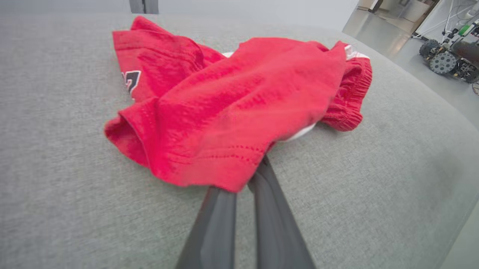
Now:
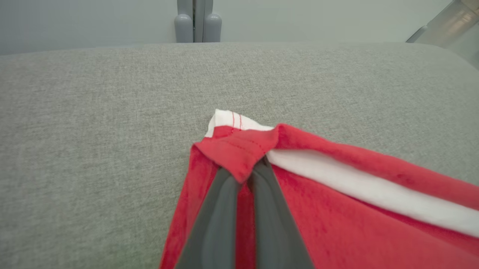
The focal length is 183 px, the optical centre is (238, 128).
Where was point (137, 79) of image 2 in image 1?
[89, 14]
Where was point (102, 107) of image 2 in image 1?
[69, 18]
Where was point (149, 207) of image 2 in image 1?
[85, 36]
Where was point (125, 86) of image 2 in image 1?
[81, 15]
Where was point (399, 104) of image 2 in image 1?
[246, 30]
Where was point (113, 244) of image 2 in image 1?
[66, 41]
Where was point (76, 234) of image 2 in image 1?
[51, 39]
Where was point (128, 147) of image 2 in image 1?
[79, 26]
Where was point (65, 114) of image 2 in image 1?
[50, 19]
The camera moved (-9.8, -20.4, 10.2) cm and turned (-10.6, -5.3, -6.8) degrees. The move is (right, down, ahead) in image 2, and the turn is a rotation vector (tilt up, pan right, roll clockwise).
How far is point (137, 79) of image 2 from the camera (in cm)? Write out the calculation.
Match in image 1: (89, 14)
Lens distortion: too large to triangulate
Depth ≈ 13.8 cm
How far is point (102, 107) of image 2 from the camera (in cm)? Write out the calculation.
Match in image 1: (69, 18)
Lens distortion: too large to triangulate
Depth ≈ 11.8 cm
